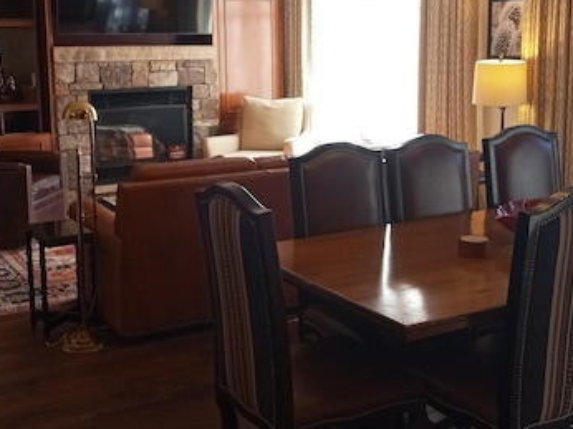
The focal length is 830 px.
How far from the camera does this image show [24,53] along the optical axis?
7.16 metres

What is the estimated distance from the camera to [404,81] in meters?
6.56

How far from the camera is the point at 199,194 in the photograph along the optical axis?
8.27 ft

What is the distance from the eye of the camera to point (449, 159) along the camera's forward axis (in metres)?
3.82

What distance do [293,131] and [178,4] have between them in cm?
154

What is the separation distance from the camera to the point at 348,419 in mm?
2439

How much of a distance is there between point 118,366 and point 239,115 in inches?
166

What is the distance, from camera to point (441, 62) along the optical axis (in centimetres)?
610

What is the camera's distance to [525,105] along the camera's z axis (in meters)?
5.36

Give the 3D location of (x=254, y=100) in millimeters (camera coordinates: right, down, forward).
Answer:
(-294, -1043, 7541)

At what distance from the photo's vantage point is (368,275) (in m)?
2.75

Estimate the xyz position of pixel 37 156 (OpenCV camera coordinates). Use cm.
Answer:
(-193, -45, 645)

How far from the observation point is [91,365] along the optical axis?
3.87 meters

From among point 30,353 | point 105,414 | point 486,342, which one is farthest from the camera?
point 30,353

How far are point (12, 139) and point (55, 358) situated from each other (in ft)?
10.9

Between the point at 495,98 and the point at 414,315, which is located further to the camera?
the point at 495,98

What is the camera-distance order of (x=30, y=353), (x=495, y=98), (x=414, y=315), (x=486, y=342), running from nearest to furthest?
(x=414, y=315) < (x=486, y=342) < (x=30, y=353) < (x=495, y=98)

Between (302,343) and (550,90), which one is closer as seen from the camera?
(302,343)

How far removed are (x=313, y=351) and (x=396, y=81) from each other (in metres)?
4.24

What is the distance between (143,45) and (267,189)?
3.75 m

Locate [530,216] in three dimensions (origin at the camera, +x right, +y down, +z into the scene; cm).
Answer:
(64, 0, 218)

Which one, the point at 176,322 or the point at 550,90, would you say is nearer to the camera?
the point at 176,322

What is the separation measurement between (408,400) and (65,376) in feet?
5.97
